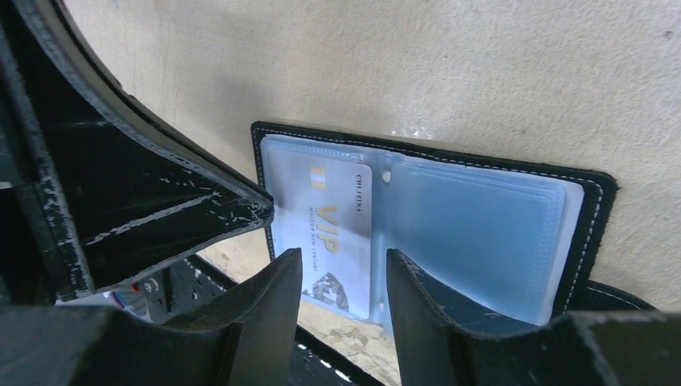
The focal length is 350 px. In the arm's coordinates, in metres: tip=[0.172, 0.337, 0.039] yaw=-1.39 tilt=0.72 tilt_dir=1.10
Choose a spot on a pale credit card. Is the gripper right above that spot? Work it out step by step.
Pale credit card: pixel (318, 185)
Where the gripper would land: (367, 240)
Offset right in the picture ≈ -0.026 m
Offset up in the picture ≈ 0.022 m
Picture right, in the arm's axes = (cos(yaw), sin(yaw)) = (cos(-1.39), sin(-1.39)) = (0.180, -0.984)
Picture up, in the arm's axes = (-sin(yaw), cos(yaw)) = (0.984, 0.180)
Move = offset right * picture right + offset up * picture up = -0.026 * (0.180, -0.984) + 0.022 * (0.984, 0.180) = (0.017, 0.030) m
Goal = tip + move = (0.172, 0.337) + (0.017, 0.030) = (0.189, 0.367) m
Length of the move = sqrt(0.017^2 + 0.030^2) = 0.034 m
Lined up (within 0.02 m)? 0.034 >= 0.02, so no
